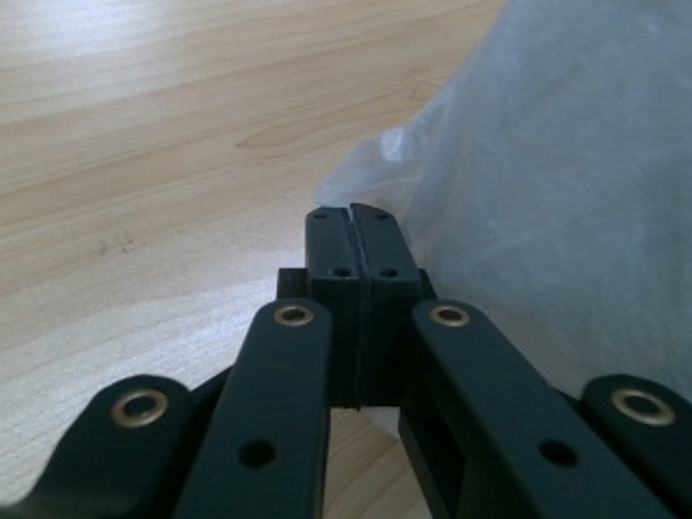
* **nearer of the spot at pixel (234, 187) and the spot at pixel (297, 491):** spot at pixel (297, 491)
* **the spot at pixel (14, 409) observed depth (m):** 0.155
* **deeper of the spot at pixel (429, 61) and the spot at pixel (11, 232):** spot at pixel (429, 61)
* **the spot at pixel (347, 81) camera distance (m):** 0.287
